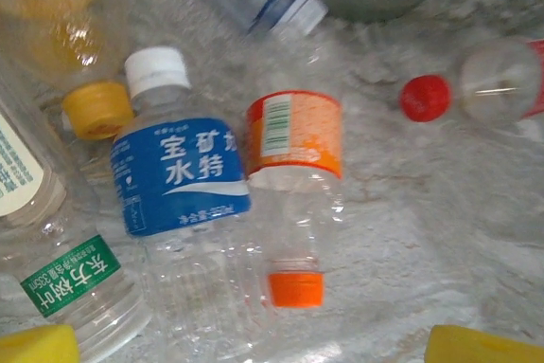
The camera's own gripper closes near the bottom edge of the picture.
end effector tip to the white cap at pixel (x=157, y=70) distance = 139 millimetres
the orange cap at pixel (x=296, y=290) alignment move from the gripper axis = 24 millimetres to the right, then 49 millimetres down
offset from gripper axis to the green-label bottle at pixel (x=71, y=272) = 76 millimetres to the left, then 21 millimetres down
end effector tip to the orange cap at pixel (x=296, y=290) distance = 101 millimetres
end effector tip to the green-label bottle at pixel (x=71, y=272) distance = 98 millimetres
